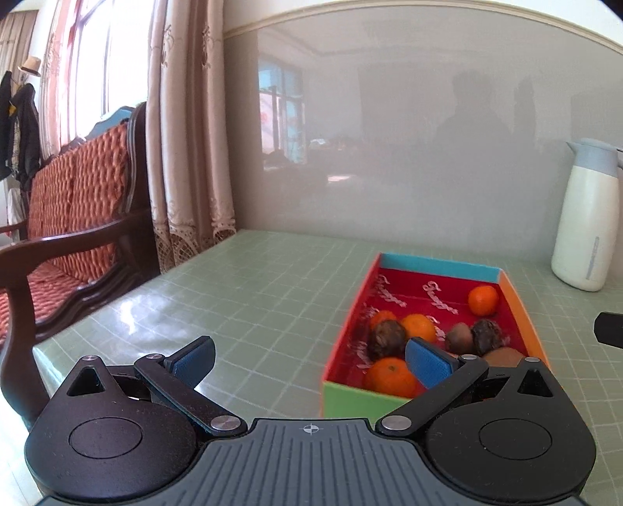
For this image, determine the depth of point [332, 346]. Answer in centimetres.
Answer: Roughly 29 centimetres from the viewpoint.
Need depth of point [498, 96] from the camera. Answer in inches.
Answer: It's roughly 16 inches from the lens.
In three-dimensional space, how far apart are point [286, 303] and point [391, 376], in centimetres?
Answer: Somewhere around 19 centimetres.
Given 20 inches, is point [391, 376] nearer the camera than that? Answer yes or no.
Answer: yes
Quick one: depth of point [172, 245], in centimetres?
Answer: 64 centimetres.
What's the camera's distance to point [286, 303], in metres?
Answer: I'd estimate 0.36 metres.
